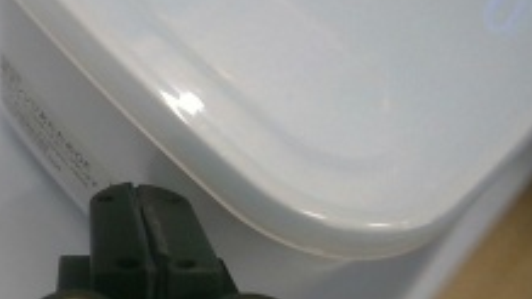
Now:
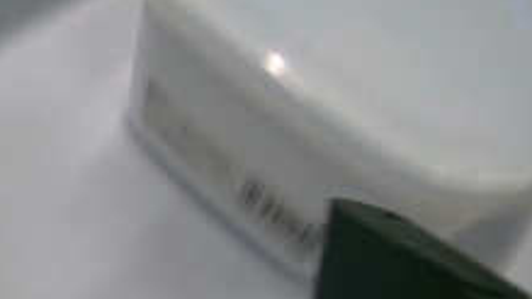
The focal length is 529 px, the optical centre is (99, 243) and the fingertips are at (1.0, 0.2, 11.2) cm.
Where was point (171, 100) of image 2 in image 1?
[25, 82]
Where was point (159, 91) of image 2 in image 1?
[13, 70]
